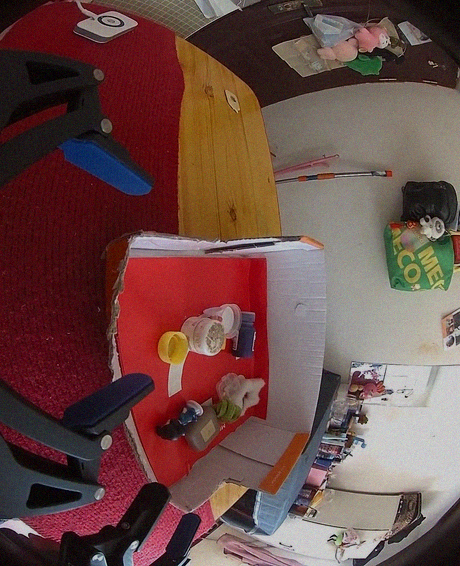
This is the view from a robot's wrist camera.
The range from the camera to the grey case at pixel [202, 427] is 20cm.
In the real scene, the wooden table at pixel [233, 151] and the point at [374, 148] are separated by 115cm, point to point.
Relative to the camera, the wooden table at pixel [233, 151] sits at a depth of 30cm.
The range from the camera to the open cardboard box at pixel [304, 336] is 26cm.
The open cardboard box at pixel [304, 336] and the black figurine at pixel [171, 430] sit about 20cm from each other.
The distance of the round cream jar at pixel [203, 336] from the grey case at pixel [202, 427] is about 11cm.
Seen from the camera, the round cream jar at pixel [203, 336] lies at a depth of 19cm.
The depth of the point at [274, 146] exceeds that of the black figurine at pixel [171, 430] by 104cm.
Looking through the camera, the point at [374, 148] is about 79cm away.
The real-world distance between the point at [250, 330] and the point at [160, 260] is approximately 14cm.
